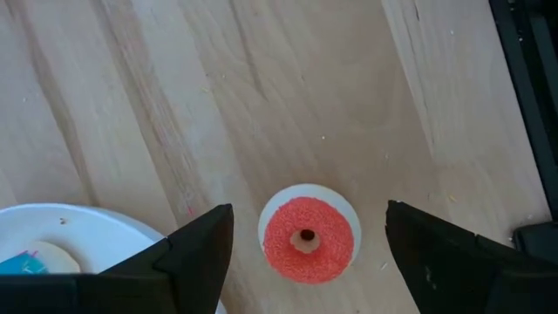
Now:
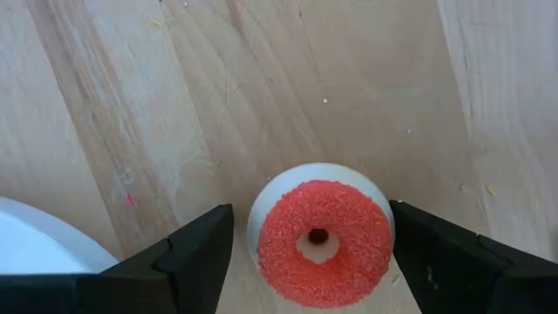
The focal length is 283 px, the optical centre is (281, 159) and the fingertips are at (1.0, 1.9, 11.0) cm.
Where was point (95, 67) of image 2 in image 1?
[165, 122]
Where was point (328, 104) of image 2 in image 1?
[325, 139]
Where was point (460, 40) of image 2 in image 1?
[420, 88]
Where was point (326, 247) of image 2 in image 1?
[312, 242]
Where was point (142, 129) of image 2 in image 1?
[197, 162]
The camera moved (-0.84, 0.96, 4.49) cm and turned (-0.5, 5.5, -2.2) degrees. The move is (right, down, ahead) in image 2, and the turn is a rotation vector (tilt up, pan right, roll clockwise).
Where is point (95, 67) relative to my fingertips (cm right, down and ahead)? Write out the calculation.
Match in image 1: (165, 122)
Lens distortion: small
Without the rotation = (165, 122) rotated by (0.5, -5.5, 2.2) degrees = (133, 113)
Shift in y = 113 - 67 = 46 px
Pixels from centre = 113 - 159 = -46 px
Depth = (focal length * move down - pixels from centre * move ahead) / shift = (283 * 0.96 - (-46) * 4.49) / 46 = (271.68 - (-206.54)) / 46 = 478.22 / 46 = 10.4 cm
Right of the camera = (x - centre x) * depth / focal length = (95 - 281) * 10.4 / 283 = -6.8 cm
Down from the camera = (y - centre y) * depth / focal length = (67 - 159) * 10.4 / 283 = -3.4 cm
Offset = (right, down, depth) - fingertips = (-6.8, -3.4, 10.4) - (1.0, 1.9, 11.0) = (-7.8, -5.3, -0.6) cm
Is that point where the fingertips would close? no
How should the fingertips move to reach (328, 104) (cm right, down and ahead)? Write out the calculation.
Match in image 1: (325, 139)
Lens distortion: small
Without the rotation = (325, 139) rotated by (0.5, -5.5, 2.2) degrees = (298, 138)
Shift in y = 138 - 104 = 34 px
Pixels from centre = 138 - 159 = -21 px
Depth = (focal length * move down - pixels from centre * move ahead) / shift = (283 * 0.96 - (-21) * 4.49) / 34 = (271.68 - (-94.29)) / 34 = 365.97 / 34 = 10.8 cm
Right of the camera = (x - centre x) * depth / focal length = (328 - 281) * 10.8 / 283 = 1.8 cm
Down from the camera = (y - centre y) * depth / focal length = (104 - 159) * 10.8 / 283 = -2.1 cm
Offset = (right, down, depth) - fingertips = (1.8, -2.1, 10.8) - (1.0, 1.9, 11.0) = (0.8, -4.0, -0.2) cm
Is that point where the fingertips would close? no
